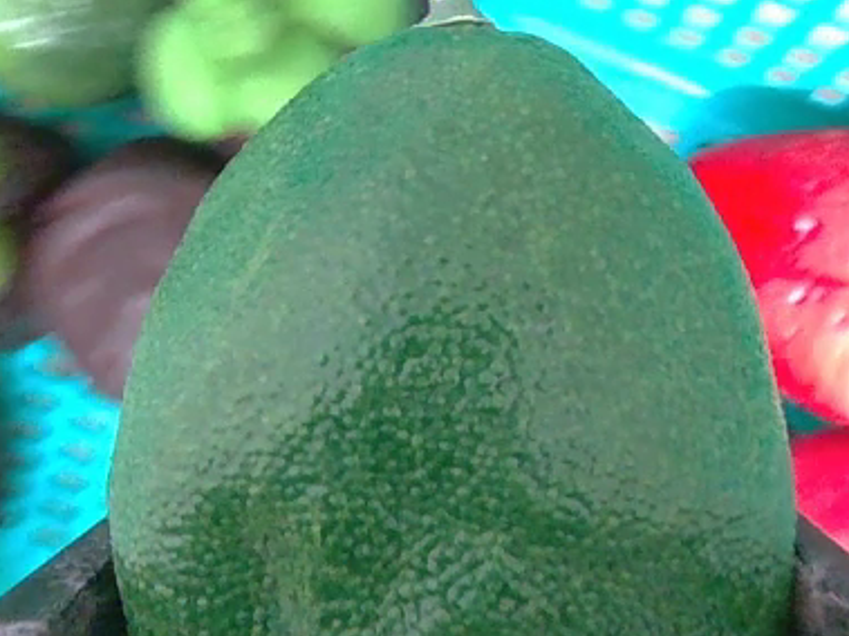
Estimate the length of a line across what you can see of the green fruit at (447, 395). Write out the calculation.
Real size ≈ 5.8 cm
Endpoints: (126, 395), (776, 395)
Apparent size = 776 - 126 = 650 px
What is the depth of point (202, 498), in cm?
6.7
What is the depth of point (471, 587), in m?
0.063
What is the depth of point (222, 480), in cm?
6.7
